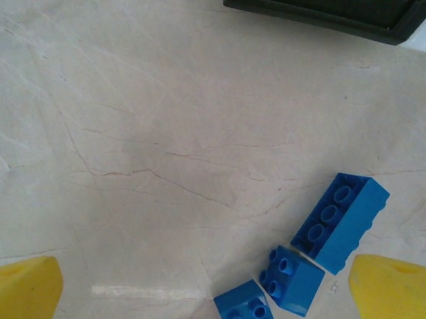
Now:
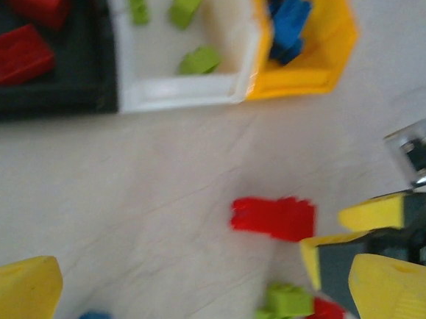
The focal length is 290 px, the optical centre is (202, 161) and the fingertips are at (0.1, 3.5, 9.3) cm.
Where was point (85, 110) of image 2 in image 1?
[371, 28]
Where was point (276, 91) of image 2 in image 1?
out of view
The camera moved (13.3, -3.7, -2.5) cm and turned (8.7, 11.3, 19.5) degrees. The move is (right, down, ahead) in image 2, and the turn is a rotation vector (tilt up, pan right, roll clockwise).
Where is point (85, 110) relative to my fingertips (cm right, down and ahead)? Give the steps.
In image 1: (371, 28)
Lens distortion: small
With the camera's turn undone = (371, 28) rotated by (-8.7, -11.3, -19.5) degrees = (256, 52)
Parallax in x = 256 - 85 = 171 px
Pixels from centre = 256 - 202 = 54 px
Depth = (focal length × move right - pixels from centre × move ahead) / parallax = (290 × 13.3 - 54 × (-2.5)) / 171 = (3857 - (-135)) / 171 = 3992 / 171 = 23.3 cm
Right of the camera = (x - centre x) × depth / focal length = (85 - 202) × 23.3 / 290 = -9.4 cm
Down from the camera = (y - centre y) × depth / focal length = (110 - 161) × 23.3 / 290 = -4.1 cm
Offset = (right, down, depth) - fingertips = (-9.4, -4.1, 23.3) - (0.1, 3.5, 9.3) = (-9.5, -7.6, 14.0) cm
Would the fingertips close on that exact spot? no
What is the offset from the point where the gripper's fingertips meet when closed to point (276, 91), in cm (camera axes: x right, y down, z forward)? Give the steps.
In image 1: out of view, so can't triangulate
Depth ≈ 29.8 cm
Right of the camera = (x - centre x) × depth / focal length = (276 - 202) × 29.8 / 290 = 7.6 cm
Down from the camera = (y - centre y) × depth / focal length = (91 - 161) × 29.8 / 290 = -7.2 cm
Offset = (right, down, depth) - fingertips = (7.6, -7.2, 29.8) - (0.1, 3.5, 9.3) = (7.5, -10.7, 20.5) cm
Would the fingertips close on that exact spot? no
